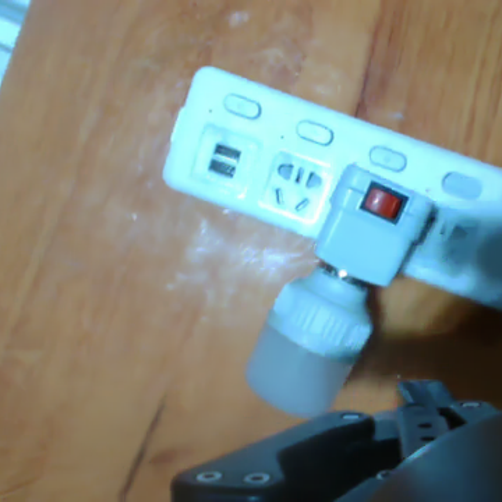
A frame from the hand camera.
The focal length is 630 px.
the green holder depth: Not in this picture.
pixel of the strip: <262, 140>
measured depth of the bulb: 284 millimeters.
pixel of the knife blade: Not in view.
